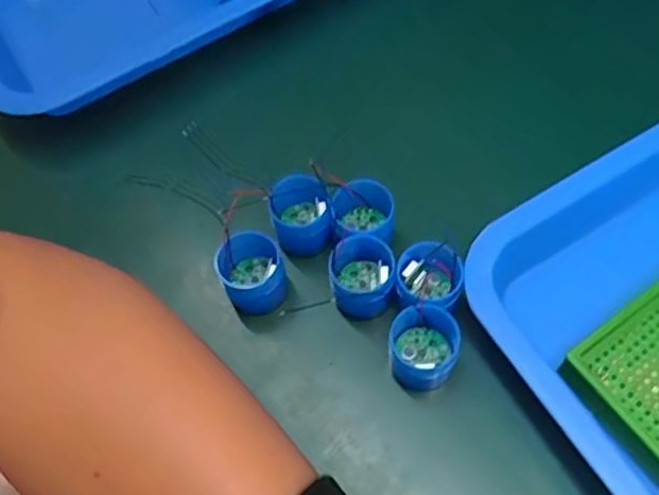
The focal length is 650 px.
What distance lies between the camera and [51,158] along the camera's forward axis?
38.7 centimetres

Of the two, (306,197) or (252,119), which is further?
(252,119)

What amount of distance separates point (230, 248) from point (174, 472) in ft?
0.397

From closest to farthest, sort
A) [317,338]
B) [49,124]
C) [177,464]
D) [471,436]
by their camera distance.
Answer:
1. [177,464]
2. [471,436]
3. [317,338]
4. [49,124]

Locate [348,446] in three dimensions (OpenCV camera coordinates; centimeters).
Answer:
(0.8, 8.5, 27.8)

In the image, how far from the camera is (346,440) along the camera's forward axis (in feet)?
0.918

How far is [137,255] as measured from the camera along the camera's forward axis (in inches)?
18.97

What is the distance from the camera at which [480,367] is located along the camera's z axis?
0.287 metres

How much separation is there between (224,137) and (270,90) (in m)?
0.042

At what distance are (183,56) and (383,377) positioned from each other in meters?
0.224

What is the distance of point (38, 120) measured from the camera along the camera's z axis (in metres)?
0.358

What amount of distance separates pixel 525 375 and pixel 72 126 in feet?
0.919

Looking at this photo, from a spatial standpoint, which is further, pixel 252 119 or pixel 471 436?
pixel 252 119

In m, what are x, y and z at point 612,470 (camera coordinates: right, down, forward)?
(0.112, 0.088, 0.254)

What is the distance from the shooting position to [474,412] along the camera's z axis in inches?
10.95

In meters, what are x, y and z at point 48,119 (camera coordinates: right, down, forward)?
(-0.153, -0.070, 0.361)

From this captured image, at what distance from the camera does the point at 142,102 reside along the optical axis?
1.289 feet

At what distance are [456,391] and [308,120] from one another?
228 millimetres

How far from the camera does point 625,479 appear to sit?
0.252 metres

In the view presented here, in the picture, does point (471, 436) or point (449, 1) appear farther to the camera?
point (449, 1)

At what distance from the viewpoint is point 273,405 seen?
0.291m

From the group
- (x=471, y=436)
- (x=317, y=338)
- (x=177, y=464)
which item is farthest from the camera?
(x=317, y=338)

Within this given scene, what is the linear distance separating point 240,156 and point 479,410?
9.52 inches
